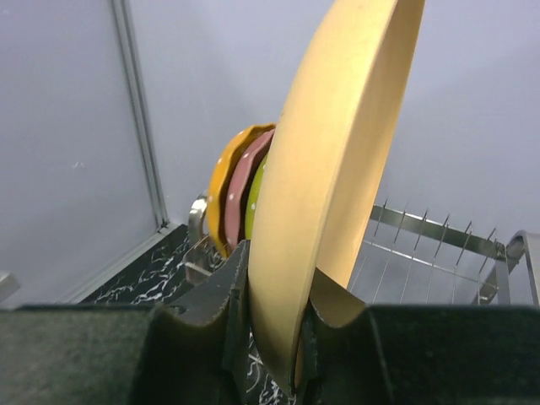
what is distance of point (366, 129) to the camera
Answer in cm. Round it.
About 20 centimetres.

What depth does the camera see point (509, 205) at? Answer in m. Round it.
I'd say 0.53 metres.

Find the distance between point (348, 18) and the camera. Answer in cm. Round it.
Looks like 8 centimetres.

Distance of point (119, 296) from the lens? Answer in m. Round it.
The depth is 0.79 metres.

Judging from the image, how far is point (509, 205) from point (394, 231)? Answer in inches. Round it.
Roughly 8 inches in a straight line.

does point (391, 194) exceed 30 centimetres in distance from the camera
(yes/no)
Yes

